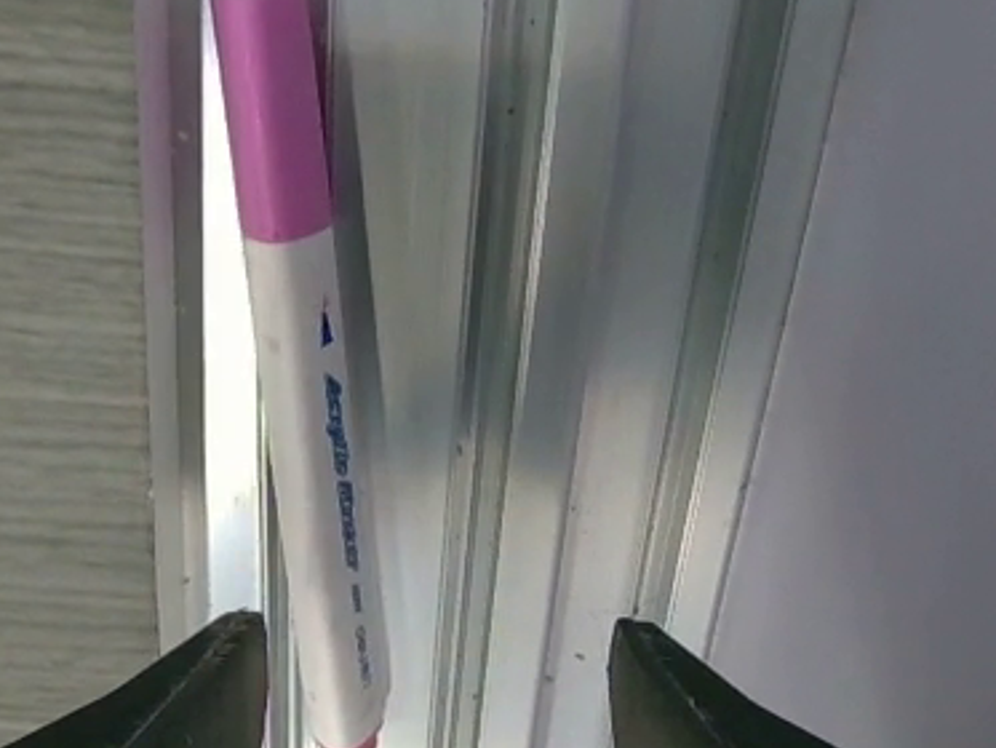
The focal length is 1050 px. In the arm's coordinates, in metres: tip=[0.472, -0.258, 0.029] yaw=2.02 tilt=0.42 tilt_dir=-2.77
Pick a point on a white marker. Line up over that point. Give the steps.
White marker: pixel (268, 54)
Going straight down, the gripper lands at: (430, 541)
Error right in the picture ≈ -0.020 m
Error up in the picture ≈ 0.075 m
Picture right, in the arm's axes = (cos(yaw), sin(yaw)) = (cos(2.02), sin(2.02)) = (-0.434, 0.901)
Picture up, in the arm's axes = (-sin(yaw), cos(yaw)) = (-0.901, -0.434)
Move = error right × picture right + error up × picture up = -0.020 × (-0.434, 0.901) + 0.075 × (-0.901, -0.434) = (-0.059, -0.051) m
Goal = tip + move = (0.472, -0.258) + (-0.059, -0.051) = (0.413, -0.309) m
Distance to move = √((-0.059)² + (-0.051)²) = 0.078 m
Already lined up (within 0.02 m)? 0.078 ≥ 0.02, so no
